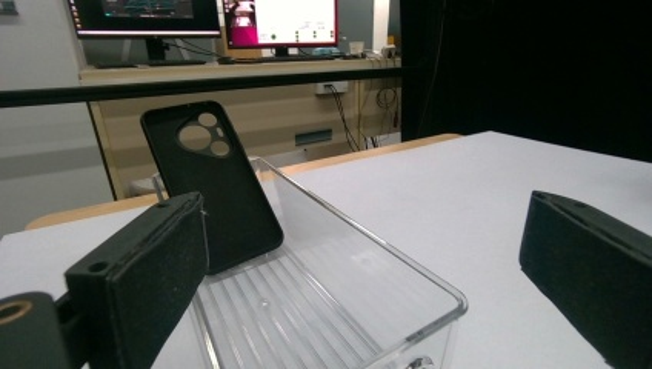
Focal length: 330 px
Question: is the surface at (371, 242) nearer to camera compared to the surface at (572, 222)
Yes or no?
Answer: no

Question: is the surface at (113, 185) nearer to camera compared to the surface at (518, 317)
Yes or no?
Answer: no

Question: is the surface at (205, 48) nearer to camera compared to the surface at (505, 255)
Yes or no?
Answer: no

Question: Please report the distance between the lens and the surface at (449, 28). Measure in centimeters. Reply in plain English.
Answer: About 131.2 centimetres.

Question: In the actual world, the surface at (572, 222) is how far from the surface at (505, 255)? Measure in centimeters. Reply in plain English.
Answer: 24.9 centimetres

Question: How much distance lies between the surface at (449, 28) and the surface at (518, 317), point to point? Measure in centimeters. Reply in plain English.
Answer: 134.6 centimetres

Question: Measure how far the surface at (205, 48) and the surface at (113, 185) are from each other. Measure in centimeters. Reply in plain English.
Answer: Approximately 105.1 centimetres.

